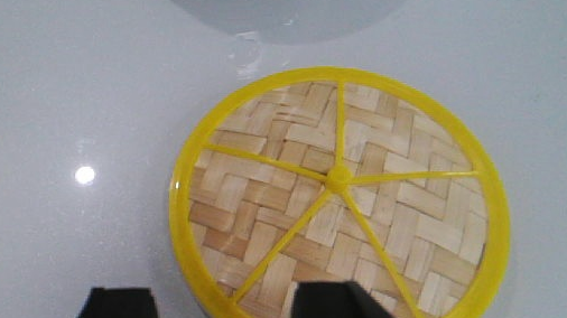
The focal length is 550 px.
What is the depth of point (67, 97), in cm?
44.2
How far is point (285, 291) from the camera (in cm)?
33.1
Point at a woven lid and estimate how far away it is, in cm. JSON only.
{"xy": [324, 172], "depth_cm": 35.3}
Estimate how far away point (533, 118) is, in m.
0.411
